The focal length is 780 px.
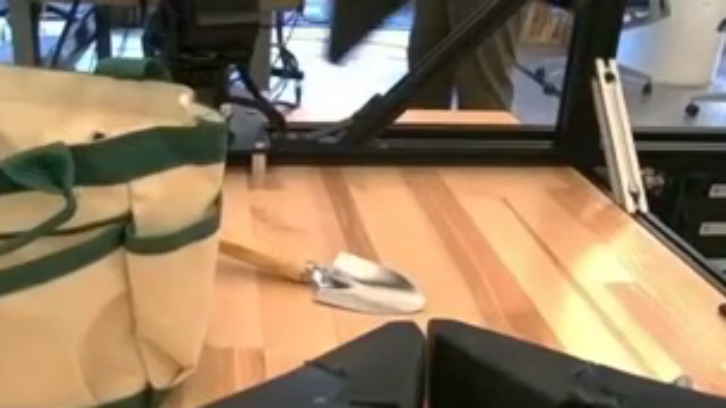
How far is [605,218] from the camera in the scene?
0.664 metres

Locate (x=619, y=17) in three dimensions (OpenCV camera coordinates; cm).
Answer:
(24.0, -17.4, 72.8)

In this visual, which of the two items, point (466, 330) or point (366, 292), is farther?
point (366, 292)

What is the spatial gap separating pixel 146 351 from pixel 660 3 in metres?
4.179

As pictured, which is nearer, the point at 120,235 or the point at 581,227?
the point at 120,235

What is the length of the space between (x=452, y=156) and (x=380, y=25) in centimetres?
40.6

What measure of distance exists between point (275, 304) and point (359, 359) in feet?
1.371

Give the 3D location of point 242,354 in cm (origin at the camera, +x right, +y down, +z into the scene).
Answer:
(-6.9, 8.6, 43.9)

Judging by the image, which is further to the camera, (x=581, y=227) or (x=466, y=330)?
(x=581, y=227)

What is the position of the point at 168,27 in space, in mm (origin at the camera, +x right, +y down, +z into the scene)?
(-166, -151, 662)

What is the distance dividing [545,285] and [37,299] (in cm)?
34.6

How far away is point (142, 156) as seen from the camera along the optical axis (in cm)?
32.8

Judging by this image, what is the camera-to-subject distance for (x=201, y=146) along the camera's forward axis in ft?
1.152

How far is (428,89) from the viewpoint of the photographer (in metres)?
0.726

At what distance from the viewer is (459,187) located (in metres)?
0.707

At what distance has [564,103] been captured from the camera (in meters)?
0.762

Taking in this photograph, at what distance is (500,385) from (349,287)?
0.441 meters

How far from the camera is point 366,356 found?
83mm

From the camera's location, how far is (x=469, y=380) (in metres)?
0.084

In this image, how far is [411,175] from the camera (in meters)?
0.725

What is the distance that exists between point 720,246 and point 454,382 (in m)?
0.831

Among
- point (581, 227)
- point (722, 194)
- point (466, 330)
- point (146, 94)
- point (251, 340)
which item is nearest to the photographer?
point (466, 330)

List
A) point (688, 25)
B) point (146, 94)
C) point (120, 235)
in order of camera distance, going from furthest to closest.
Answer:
point (688, 25)
point (146, 94)
point (120, 235)
